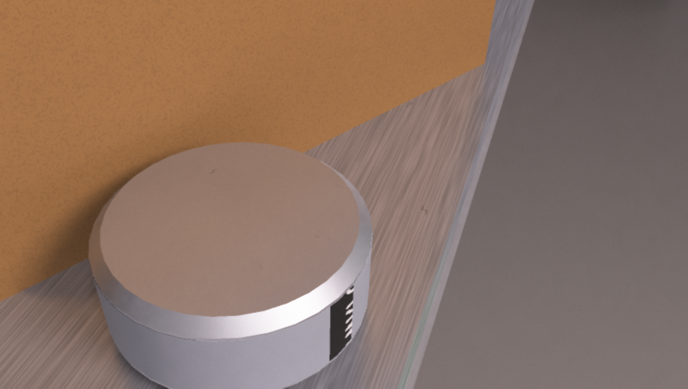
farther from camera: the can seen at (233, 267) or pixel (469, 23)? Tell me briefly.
Pixel (469, 23) is further.

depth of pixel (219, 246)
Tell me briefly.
Depth: 0.203 meters.

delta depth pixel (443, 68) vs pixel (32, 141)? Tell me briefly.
I'd say 0.125 meters.

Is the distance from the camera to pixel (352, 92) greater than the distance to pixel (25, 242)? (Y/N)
Y

